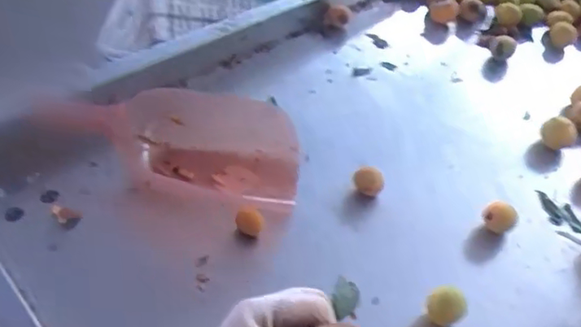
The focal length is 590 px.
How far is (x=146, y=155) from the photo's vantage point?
0.690 metres

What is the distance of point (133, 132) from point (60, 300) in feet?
0.748

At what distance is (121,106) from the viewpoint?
0.669 metres

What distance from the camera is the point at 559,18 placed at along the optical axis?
0.956 m

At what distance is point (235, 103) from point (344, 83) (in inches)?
7.25

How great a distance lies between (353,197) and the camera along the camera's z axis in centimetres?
68.6

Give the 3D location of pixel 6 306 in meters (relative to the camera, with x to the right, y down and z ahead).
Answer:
(-0.253, 0.128, 0.524)

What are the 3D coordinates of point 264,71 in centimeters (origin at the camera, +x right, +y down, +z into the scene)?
(-3.8, -13.5, 85.9)

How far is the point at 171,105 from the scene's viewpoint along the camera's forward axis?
72.0cm

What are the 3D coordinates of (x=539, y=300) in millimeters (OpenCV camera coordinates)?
(253, 139, 596)

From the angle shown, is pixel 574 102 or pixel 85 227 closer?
pixel 85 227

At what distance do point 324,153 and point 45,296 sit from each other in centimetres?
36.4

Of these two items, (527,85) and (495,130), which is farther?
(527,85)

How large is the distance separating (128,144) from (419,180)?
35.0 centimetres

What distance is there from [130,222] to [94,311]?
0.115 meters

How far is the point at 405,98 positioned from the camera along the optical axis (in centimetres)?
83.2

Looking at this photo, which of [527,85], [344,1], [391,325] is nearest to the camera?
[391,325]

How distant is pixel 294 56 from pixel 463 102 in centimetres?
25.3

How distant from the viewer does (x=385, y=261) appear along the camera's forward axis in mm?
628

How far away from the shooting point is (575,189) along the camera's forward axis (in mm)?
739

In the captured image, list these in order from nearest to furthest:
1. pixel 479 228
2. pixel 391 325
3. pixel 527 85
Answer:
pixel 391 325
pixel 479 228
pixel 527 85

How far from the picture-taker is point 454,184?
0.721 m
